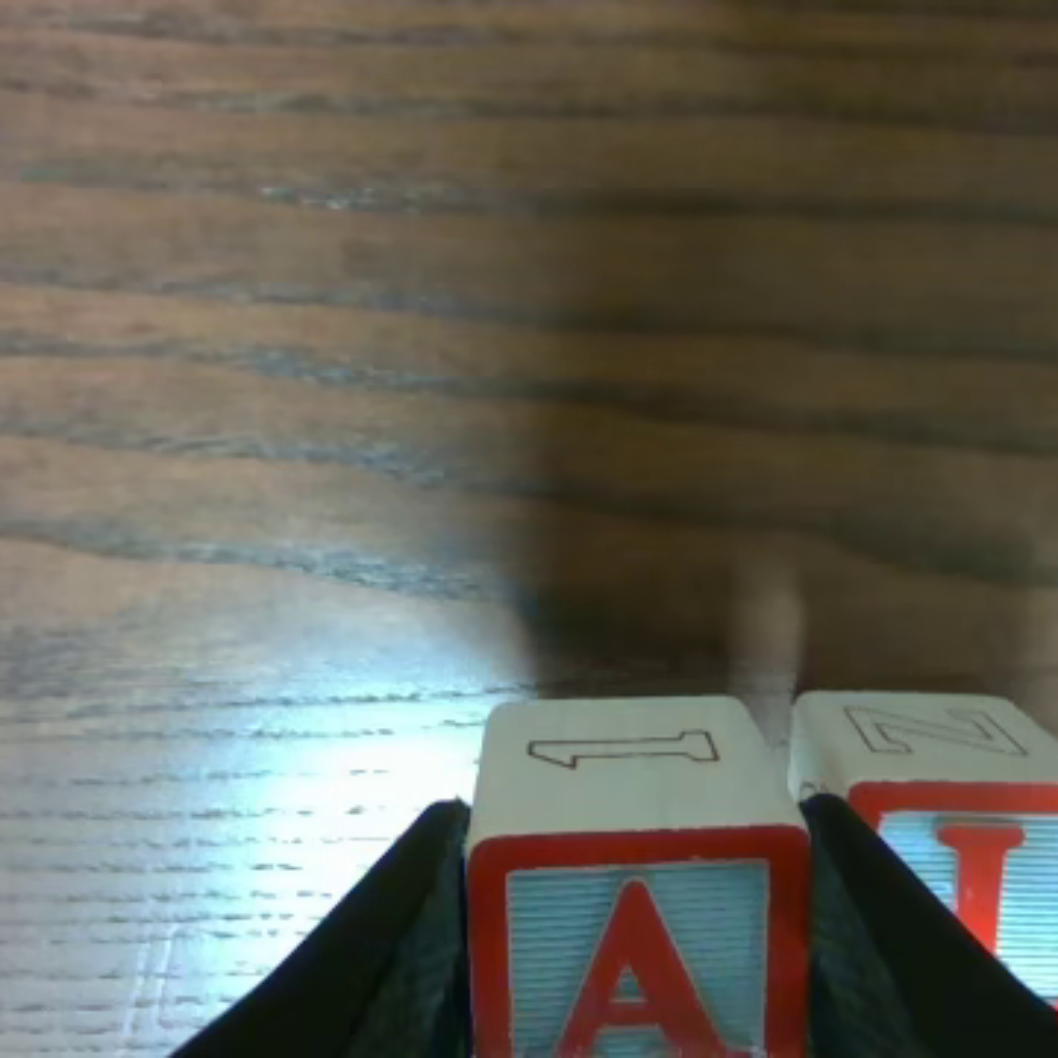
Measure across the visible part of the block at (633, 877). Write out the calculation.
Physical span: about 2.8 cm
Edge pixels: (468, 877), (806, 877)
Apparent span = 806 - 468 = 338 px
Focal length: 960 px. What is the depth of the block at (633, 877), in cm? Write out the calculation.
Depth = focal length * physical span / apparent span = 960 * 2.8 / 338 = 8.0 cm
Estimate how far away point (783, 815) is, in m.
0.081
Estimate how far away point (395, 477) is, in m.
0.129
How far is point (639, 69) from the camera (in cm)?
12.2
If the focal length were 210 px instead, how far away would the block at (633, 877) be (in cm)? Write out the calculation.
Depth = focal length * physical span / apparent span = 210 * 2.8 / 338 = 1.7 cm
